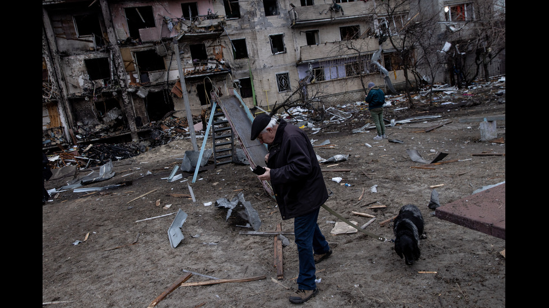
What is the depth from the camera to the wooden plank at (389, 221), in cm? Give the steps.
Opposite edges: (378, 224), (396, 217)
Physical size parallel to the image plane: about 28.6 cm
Size in the image = sqrt((396 - 378)^2 + (224 - 217)^2) = 19 px
Focal length: about 300 px
Depth = focal length * physical size / size in the image = 300 * 28.6 / 19 = 451.6 cm
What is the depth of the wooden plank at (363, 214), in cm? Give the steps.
Opposite edges: (351, 212), (375, 216)
Physical size parallel to the image plane: about 40.1 cm
Size in the image = sqrt((375 - 351)^2 + (216 - 212)^2) = 24 px
Depth = focal length * physical size / size in the image = 300 * 40.1 / 24 = 501.2 cm
